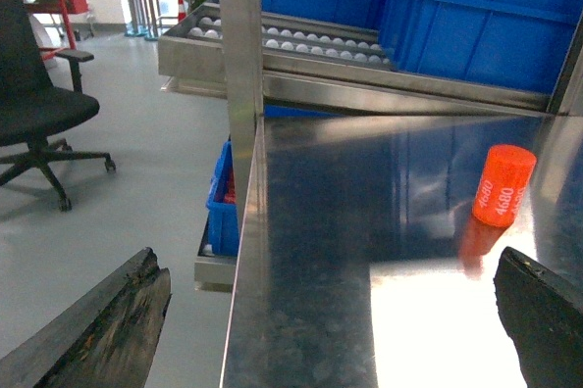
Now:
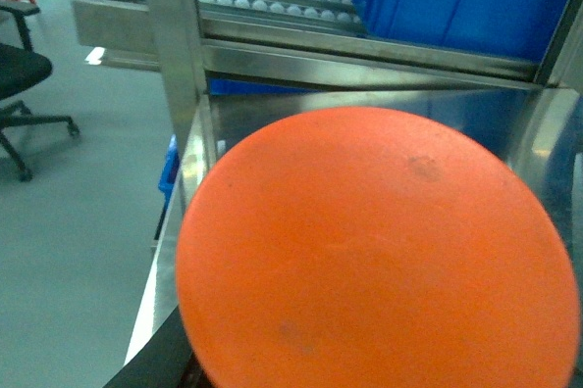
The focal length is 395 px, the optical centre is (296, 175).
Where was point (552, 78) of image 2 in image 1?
[562, 108]
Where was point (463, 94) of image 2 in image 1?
[484, 119]
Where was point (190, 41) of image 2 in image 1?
[254, 70]
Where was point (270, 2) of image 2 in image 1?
[310, 46]
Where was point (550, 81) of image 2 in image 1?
[560, 110]
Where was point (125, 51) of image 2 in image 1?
[194, 80]
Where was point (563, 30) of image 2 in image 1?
[569, 66]
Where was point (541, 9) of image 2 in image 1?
[548, 50]
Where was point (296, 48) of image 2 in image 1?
[339, 80]
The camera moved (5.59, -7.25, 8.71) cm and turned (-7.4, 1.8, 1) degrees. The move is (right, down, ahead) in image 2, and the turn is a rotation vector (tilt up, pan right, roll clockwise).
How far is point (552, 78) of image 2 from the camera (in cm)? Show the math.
In image 1: (562, 108)
Lens distortion: small
With the camera's turn undone = (562, 108) rotated by (7.4, -1.8, -1) degrees = (551, 51)
Parallax in y = 51 - 78 = -27 px
Pixels from centre = 51 - 175 = -124 px
Depth = (focal length × move down - pixels from centre × move ahead) / parallax = (395 × (-7.25) - (-124) × 8.71) / (-27) = (-2863.75 - (-1080.04)) / (-27) = -1783.71 / (-27) = 66.1 cm
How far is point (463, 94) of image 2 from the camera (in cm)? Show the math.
In image 1: (484, 119)
Lens distortion: small
With the camera's turn undone = (484, 119) rotated by (7.4, -1.8, -1) degrees = (472, 64)
Parallax in y = 64 - 94 = -30 px
Pixels from centre = 64 - 175 = -111 px
Depth = (focal length × move down - pixels from centre × move ahead) / parallax = (395 × (-7.25) - (-111) × 8.71) / (-30) = (-2863.75 - (-966.81)) / (-30) = -1896.94 / (-30) = 63.2 cm
